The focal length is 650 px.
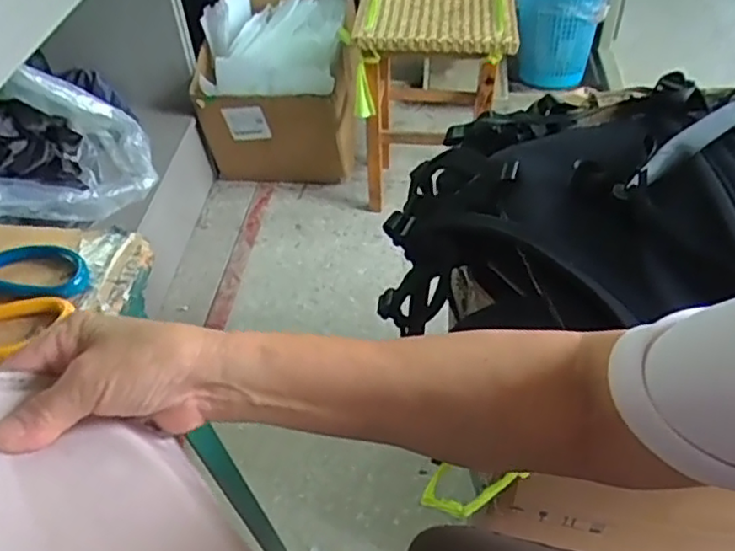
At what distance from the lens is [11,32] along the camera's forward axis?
97.0 cm

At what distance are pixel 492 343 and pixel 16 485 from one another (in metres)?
0.241

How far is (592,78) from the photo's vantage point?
197.9 centimetres

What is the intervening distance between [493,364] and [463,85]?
170.2cm

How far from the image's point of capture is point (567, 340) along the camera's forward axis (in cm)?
35.5

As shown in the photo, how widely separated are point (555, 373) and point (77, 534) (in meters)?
0.240

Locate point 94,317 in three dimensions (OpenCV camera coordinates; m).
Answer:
(-0.139, 0.022, 0.338)

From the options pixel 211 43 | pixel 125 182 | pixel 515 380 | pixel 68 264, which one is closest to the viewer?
pixel 515 380

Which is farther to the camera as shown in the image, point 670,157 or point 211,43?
point 211,43

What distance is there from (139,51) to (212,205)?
39.4cm

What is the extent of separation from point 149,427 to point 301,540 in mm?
830

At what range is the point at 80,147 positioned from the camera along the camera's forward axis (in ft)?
4.013

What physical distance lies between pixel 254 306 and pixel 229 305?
58 mm

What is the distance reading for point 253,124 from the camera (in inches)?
62.79

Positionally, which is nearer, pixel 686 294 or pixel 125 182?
pixel 686 294

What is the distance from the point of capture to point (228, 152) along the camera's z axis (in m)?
1.686

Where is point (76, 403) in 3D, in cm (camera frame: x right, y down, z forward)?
(-13.9, 6.1, 31.4)

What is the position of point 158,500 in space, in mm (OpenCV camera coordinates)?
(-101, 109, 315)

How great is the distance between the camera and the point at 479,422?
339mm

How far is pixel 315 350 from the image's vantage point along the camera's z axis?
13.49 inches

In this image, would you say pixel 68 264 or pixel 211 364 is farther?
pixel 68 264

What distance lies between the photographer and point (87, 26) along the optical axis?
4.961 ft

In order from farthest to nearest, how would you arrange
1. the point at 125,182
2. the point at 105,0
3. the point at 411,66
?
1. the point at 411,66
2. the point at 105,0
3. the point at 125,182
